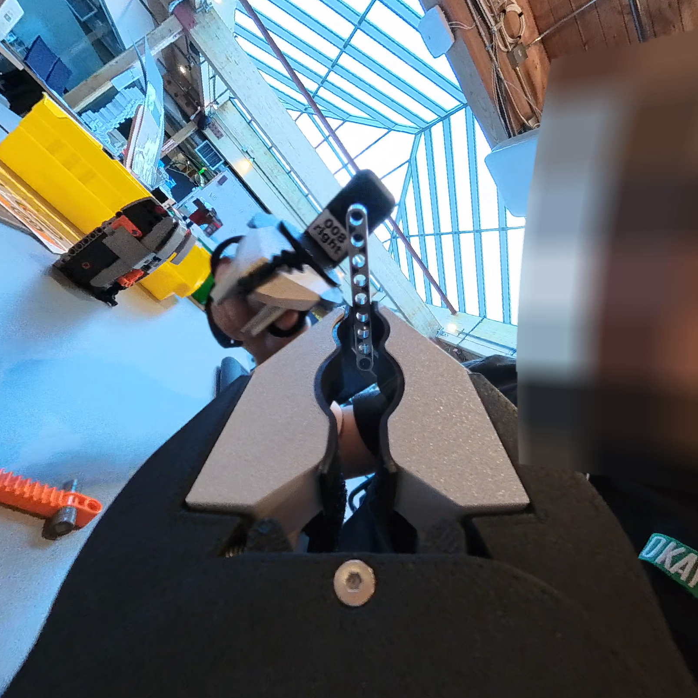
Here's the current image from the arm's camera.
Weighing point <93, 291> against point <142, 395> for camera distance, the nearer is point <142, 395>.
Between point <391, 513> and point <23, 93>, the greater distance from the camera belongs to point <23, 93>.
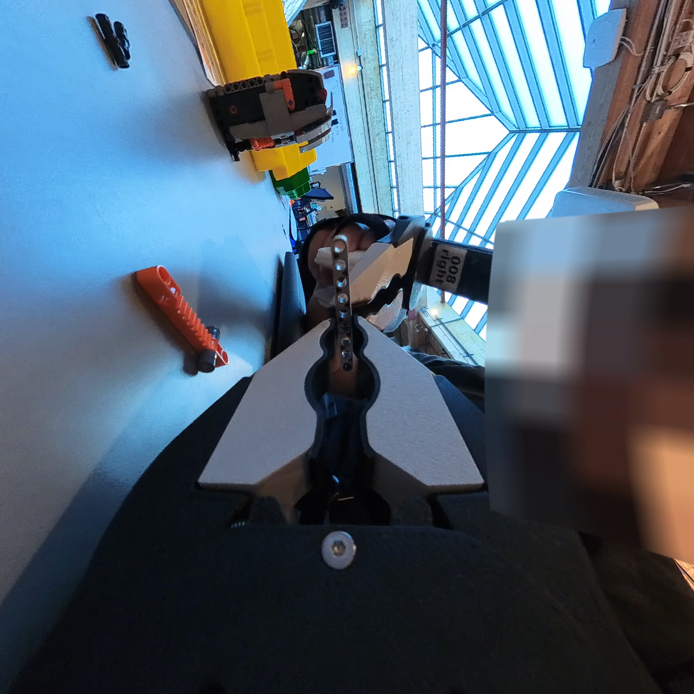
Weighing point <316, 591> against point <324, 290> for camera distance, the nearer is point <316, 591>.
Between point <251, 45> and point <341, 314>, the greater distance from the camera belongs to point <251, 45>.
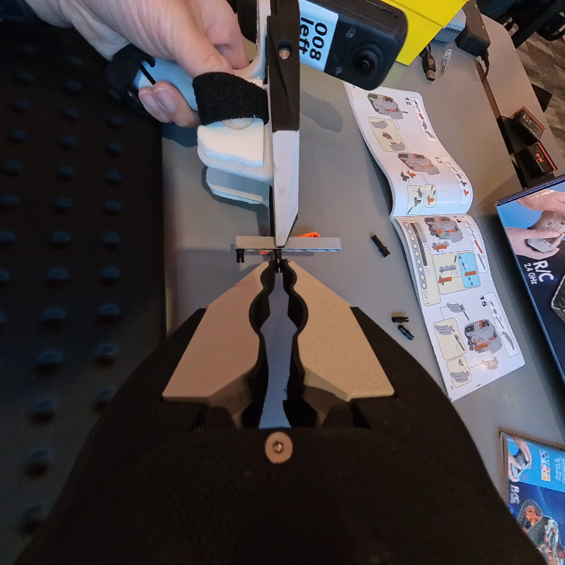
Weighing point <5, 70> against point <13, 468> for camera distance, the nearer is point <13, 468>.
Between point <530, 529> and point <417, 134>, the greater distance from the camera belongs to point <417, 134>.
